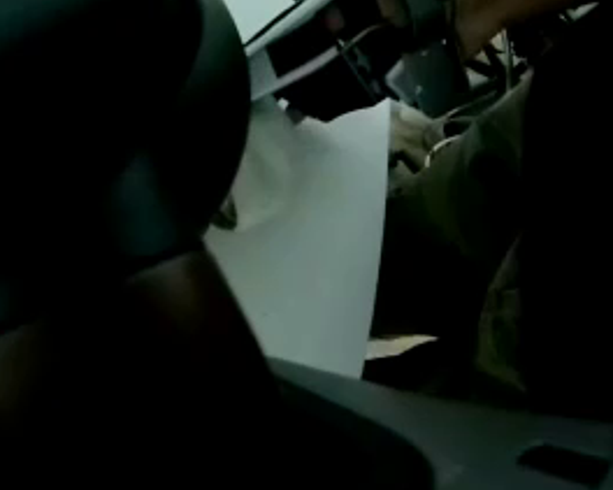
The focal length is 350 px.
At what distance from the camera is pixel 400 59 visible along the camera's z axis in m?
0.21

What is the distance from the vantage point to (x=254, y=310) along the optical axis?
23.2 centimetres

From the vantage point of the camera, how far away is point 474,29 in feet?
0.67

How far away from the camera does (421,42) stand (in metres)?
0.20

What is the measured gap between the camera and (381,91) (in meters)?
0.24

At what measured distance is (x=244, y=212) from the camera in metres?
0.24

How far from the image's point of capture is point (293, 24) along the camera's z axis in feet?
0.58

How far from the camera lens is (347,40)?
0.633 ft
